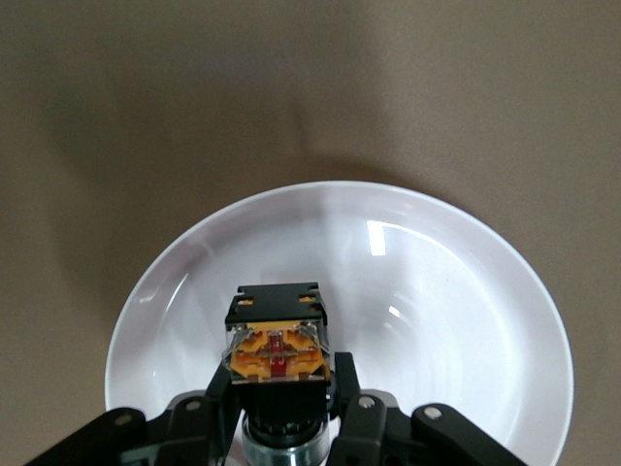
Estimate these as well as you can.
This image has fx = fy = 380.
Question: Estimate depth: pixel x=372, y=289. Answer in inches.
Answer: ~6.0 inches

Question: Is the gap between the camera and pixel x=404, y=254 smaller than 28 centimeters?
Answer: yes

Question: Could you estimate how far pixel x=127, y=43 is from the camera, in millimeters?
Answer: ~136 millimeters

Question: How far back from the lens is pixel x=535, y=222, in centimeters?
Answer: ~15.0 centimeters

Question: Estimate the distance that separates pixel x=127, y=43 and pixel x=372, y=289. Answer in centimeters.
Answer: ~13.1 centimeters

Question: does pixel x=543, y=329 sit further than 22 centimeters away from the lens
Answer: no

